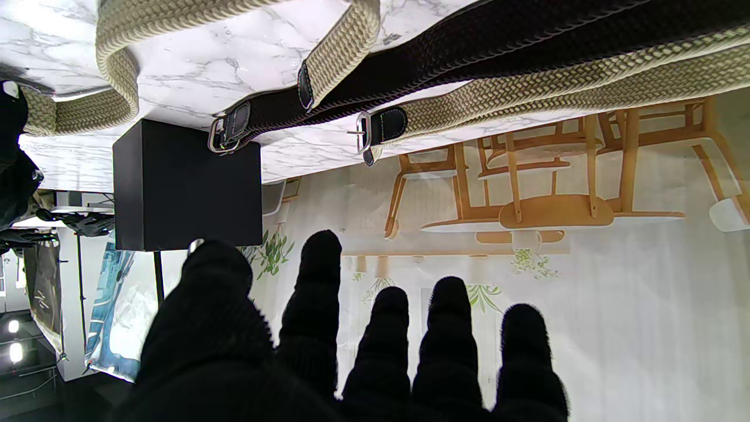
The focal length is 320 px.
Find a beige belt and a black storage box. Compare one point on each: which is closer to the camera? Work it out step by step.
Beige belt: at (133, 19), depth ≈ 16.9 cm
Black storage box: at (186, 188), depth ≈ 37.7 cm
Comparison: 16.9 < 37.7
Answer: beige belt
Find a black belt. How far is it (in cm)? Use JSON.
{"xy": [504, 38], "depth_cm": 17.6}
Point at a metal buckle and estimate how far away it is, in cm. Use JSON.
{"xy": [363, 130], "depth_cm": 36.0}
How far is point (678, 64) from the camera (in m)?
0.236
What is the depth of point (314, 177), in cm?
88.0
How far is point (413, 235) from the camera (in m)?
0.691
